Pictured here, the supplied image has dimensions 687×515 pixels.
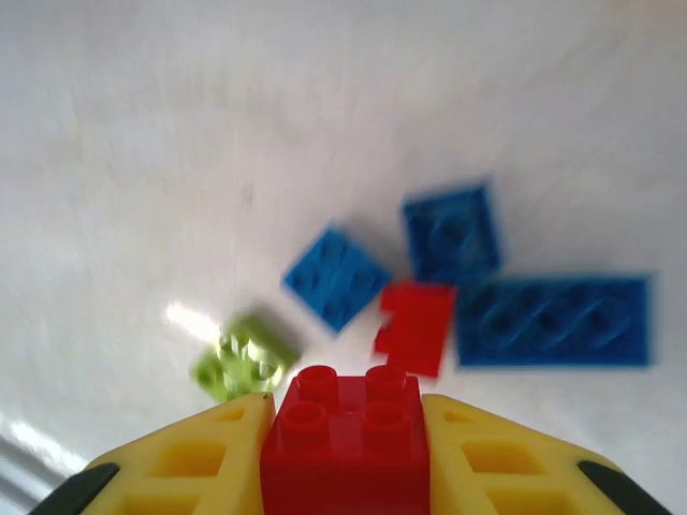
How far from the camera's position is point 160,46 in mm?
193

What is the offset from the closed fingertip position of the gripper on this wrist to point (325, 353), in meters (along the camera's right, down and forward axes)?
(-0.007, 0.006, 0.091)

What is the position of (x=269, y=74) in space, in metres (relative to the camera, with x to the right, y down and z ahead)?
(-0.030, -0.081, 0.184)

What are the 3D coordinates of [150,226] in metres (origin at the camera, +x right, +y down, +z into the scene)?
(-0.088, -0.015, 0.197)

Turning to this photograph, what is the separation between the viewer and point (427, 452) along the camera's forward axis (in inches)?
2.64

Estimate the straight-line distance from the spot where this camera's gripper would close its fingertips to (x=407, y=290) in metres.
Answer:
0.065

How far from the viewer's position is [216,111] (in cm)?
18.9

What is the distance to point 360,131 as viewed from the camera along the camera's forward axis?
0.582ft

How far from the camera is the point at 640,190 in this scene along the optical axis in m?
0.159

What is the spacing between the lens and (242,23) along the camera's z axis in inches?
7.29

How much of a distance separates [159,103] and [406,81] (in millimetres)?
113

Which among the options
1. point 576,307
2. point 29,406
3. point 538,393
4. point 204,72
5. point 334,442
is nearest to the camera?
point 334,442

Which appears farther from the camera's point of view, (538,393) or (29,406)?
(29,406)

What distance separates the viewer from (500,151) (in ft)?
0.550

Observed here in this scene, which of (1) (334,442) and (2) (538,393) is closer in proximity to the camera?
(1) (334,442)

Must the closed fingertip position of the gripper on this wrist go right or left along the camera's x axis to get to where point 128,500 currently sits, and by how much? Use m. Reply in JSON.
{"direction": "left", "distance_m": 0.029}

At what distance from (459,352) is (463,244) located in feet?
0.128

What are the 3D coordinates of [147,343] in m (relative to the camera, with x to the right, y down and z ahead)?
(-0.091, 0.040, 0.199)

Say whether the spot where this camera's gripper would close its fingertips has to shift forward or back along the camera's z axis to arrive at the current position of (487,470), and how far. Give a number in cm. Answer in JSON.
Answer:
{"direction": "back", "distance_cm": 2.3}

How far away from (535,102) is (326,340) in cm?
12.9

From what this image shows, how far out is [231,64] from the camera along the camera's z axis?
18.7 cm

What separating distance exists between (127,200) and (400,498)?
0.603 ft

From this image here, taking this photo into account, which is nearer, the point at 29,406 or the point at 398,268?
the point at 398,268

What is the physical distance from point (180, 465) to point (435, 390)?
0.129 m

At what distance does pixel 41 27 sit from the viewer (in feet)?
0.668

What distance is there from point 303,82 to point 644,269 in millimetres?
156

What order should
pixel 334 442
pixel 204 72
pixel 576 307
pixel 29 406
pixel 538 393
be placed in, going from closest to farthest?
pixel 334 442 < pixel 576 307 < pixel 538 393 < pixel 204 72 < pixel 29 406
